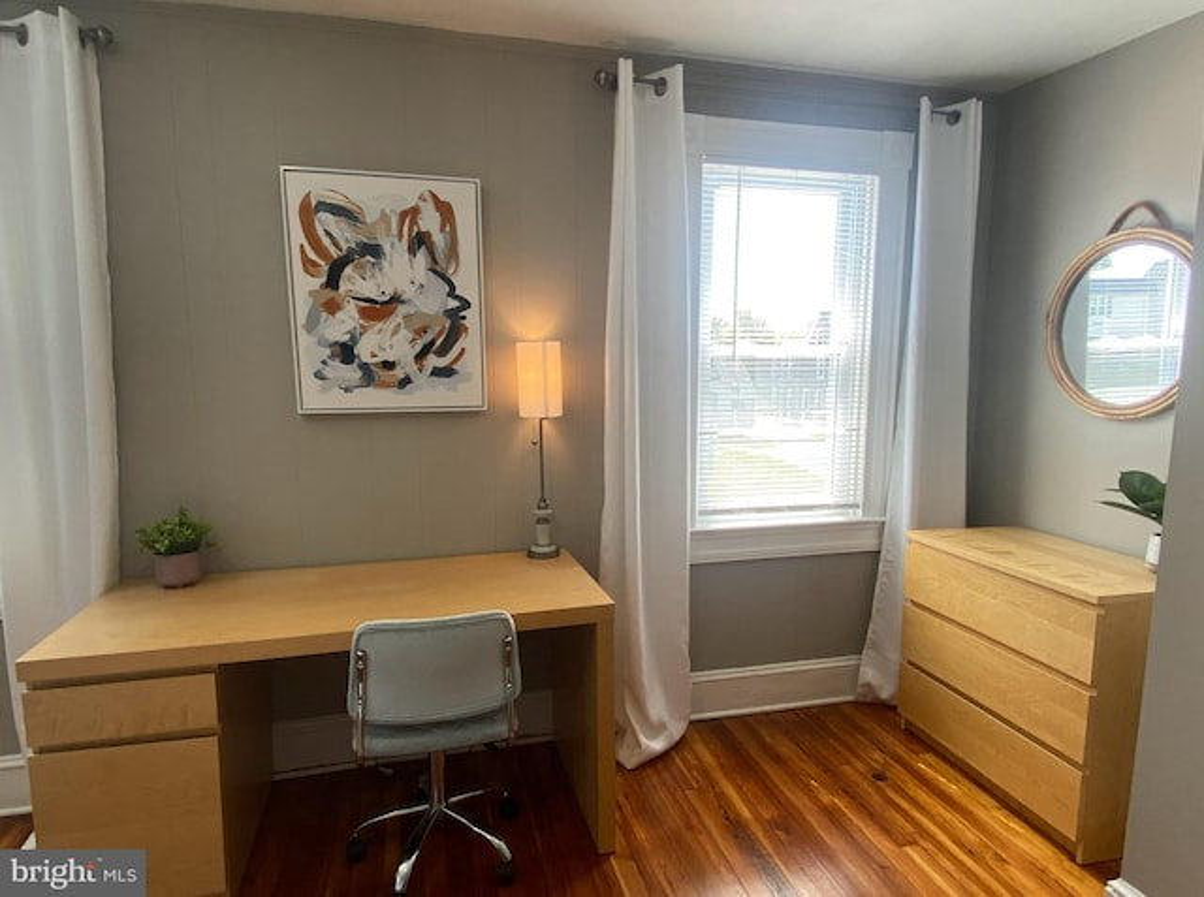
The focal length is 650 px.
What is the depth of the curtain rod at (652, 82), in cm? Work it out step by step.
Opposite edges: (593, 78), (667, 88)
Physical span ≈ 26.8 cm
Span in pixels = √((667 - 593)² + (88 - 78)²) = 75 px
Depth = focal length × physical span / span in pixels = 650 × 26.8 / 75 = 232.3 cm
